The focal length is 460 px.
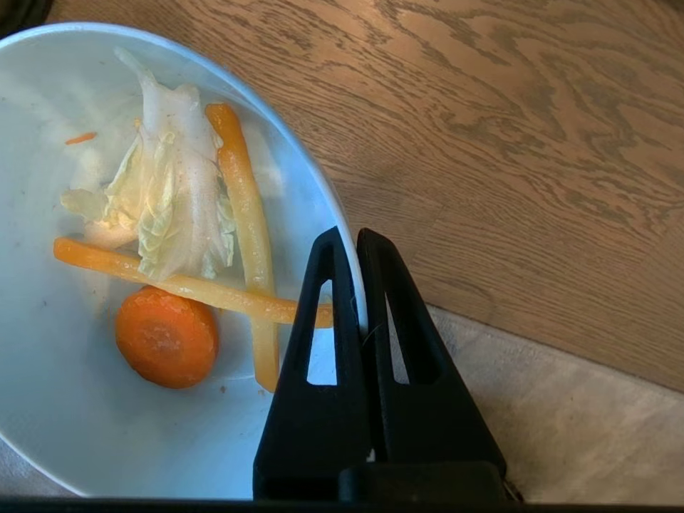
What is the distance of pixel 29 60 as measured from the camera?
0.332ft

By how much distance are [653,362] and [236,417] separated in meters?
0.85

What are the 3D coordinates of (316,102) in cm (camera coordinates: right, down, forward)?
(-2.9, -17.4, 51.8)

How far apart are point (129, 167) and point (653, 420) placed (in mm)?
1008

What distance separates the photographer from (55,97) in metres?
0.12

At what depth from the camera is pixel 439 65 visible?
1.681 ft

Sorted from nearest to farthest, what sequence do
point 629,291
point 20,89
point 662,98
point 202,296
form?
point 20,89
point 202,296
point 662,98
point 629,291

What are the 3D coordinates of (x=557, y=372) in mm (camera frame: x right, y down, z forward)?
(352, 189, 767)

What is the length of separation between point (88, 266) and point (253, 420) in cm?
7.2

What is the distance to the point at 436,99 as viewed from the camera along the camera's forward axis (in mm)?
530

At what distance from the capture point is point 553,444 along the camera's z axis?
858mm

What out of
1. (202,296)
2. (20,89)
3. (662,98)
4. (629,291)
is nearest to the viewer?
(20,89)

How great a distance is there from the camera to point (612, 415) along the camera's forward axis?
836mm

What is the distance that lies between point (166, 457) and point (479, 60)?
511mm

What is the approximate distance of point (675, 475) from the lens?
0.95 m

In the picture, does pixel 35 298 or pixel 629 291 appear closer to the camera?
pixel 35 298

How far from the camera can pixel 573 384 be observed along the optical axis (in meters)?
0.79

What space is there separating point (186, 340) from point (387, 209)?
0.47 meters

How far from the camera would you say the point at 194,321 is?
0.469ft

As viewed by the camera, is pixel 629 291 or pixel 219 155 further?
pixel 629 291

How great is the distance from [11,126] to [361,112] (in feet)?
1.46

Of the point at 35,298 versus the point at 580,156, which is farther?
the point at 580,156

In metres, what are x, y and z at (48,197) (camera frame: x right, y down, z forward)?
(-0.091, -0.019, 0.138)
